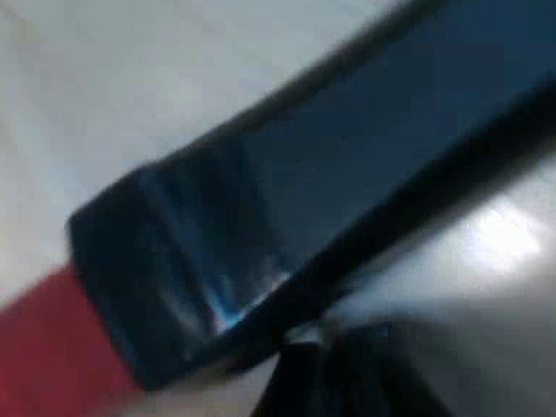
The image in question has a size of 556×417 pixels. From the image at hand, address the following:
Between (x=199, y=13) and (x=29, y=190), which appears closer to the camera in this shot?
(x=199, y=13)

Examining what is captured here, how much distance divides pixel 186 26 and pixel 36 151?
0.116 feet

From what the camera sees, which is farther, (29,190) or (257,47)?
(29,190)

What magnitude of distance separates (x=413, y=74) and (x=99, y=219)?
4.3 cm

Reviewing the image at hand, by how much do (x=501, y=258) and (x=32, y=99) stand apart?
79mm

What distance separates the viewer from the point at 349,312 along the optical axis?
0.116m

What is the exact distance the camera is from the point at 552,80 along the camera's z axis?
0.088m

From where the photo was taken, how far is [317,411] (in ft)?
0.307

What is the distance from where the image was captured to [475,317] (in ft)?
0.358

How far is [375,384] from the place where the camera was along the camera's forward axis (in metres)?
0.098

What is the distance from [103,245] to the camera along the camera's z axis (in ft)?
0.361

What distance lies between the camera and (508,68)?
0.089 m

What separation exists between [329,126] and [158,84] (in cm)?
4.1

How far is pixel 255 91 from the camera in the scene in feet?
0.397

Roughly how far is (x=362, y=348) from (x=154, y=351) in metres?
0.025

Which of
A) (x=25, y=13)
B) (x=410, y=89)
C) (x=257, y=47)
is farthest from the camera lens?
(x=25, y=13)

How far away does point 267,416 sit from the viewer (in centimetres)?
9.3

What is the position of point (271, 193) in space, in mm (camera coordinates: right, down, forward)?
(-1, -2, 100)

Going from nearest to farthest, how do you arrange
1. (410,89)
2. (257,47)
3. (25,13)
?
(410,89) → (257,47) → (25,13)

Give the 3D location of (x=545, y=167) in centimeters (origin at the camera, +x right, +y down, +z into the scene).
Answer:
(3.1, -0.5, 10.2)

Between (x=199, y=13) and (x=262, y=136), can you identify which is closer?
(x=262, y=136)

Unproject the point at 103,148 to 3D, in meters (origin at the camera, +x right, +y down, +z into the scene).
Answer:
(-0.026, -0.009, 0.137)

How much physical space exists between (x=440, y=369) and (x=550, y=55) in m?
0.044
